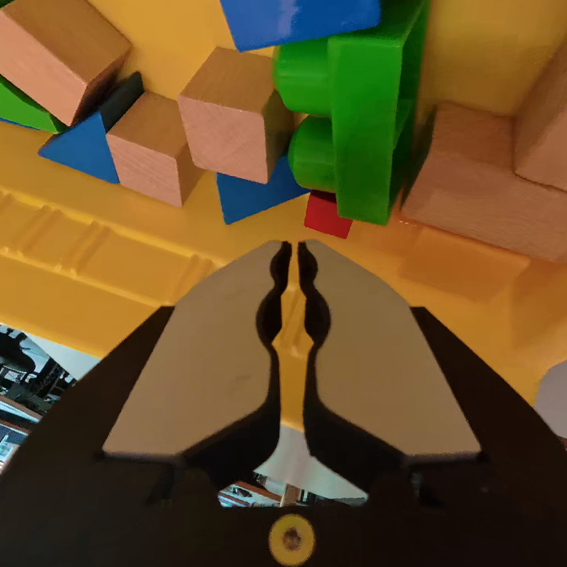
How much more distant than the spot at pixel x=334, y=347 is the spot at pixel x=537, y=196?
2.9cm
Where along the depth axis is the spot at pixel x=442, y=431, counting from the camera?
6.6cm
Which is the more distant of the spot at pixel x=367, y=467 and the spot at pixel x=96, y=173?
the spot at pixel x=96, y=173
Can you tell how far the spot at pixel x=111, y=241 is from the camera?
16.6cm
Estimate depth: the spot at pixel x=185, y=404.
7.1cm
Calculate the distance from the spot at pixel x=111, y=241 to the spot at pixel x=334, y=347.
12.2cm
